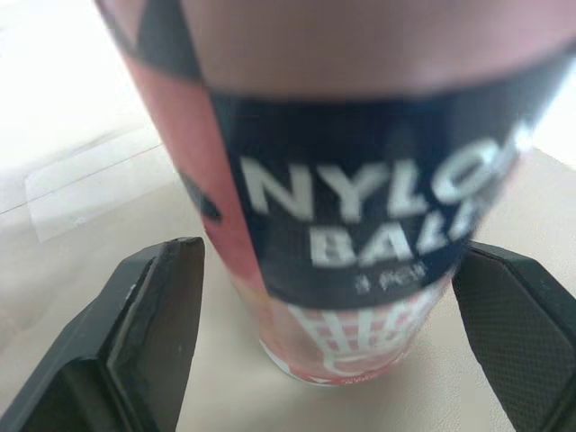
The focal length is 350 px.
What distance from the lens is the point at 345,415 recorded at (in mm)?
88

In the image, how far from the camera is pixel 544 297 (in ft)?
0.206

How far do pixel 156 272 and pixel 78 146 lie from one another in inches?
6.06

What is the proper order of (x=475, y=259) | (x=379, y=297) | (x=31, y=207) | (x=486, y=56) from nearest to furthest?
1. (x=486, y=56)
2. (x=379, y=297)
3. (x=475, y=259)
4. (x=31, y=207)

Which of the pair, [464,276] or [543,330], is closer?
[543,330]

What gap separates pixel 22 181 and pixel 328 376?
0.581 ft

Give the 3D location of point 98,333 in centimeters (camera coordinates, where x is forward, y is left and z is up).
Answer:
(5.5, 3.0, -1.9)

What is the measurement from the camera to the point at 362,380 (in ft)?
0.299

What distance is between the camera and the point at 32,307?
12.0 cm

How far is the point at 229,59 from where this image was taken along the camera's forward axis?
0.035 m

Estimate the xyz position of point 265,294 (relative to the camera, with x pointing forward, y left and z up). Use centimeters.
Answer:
(6.3, 0.4, -1.4)

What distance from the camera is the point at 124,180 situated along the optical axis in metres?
0.162

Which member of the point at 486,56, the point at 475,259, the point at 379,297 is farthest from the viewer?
the point at 475,259

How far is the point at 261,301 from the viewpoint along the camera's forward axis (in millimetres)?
65

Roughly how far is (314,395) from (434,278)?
5.1cm

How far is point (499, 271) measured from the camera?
72mm

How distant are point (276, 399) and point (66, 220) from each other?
0.119 meters

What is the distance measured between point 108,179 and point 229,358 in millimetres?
111

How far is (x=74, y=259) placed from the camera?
13.4cm

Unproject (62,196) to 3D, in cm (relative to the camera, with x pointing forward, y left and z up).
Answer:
(16.1, 10.5, 0.9)

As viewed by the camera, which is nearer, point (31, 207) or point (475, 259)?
point (475, 259)

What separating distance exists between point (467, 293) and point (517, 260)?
0.016m
